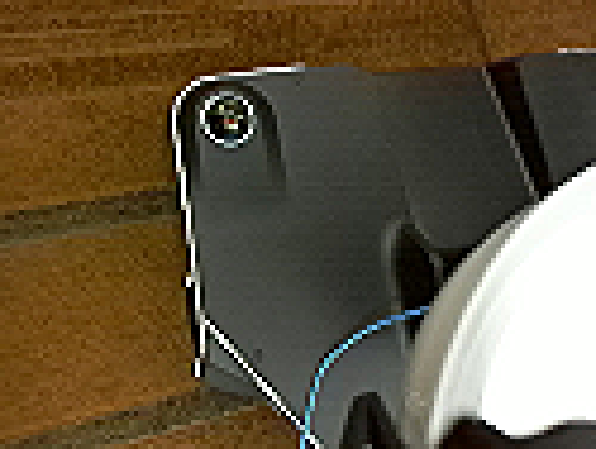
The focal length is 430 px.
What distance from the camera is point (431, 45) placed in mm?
812

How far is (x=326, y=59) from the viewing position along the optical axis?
77.6cm

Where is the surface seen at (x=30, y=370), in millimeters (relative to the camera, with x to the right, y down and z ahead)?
(-388, 213, 656)

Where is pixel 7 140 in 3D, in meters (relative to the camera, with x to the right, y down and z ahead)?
(-0.438, -0.126, 0.682)

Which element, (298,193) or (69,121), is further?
(69,121)

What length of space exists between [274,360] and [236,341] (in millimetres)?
39

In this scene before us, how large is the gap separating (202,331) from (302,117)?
24.2cm

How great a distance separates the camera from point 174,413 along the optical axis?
0.68 m

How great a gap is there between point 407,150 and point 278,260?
0.20 m

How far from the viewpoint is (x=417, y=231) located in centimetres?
45.6

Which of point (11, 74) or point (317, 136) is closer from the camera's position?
point (317, 136)

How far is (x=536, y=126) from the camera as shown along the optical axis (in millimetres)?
514

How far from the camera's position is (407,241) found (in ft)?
1.47

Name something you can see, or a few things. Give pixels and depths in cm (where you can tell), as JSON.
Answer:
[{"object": "brown wood-plank floor", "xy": [45, 241], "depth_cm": 67.7}, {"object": "thin blue wire", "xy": [350, 341]}, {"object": "white bowl", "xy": [593, 298]}, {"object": "dark grey plate", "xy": [340, 226], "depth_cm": 44.3}, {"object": "thin blue cable", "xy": [326, 360]}]

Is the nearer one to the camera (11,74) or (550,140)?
(550,140)

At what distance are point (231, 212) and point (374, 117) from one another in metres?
0.19

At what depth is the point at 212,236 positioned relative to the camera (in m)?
0.42

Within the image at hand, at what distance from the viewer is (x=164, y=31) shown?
0.73m
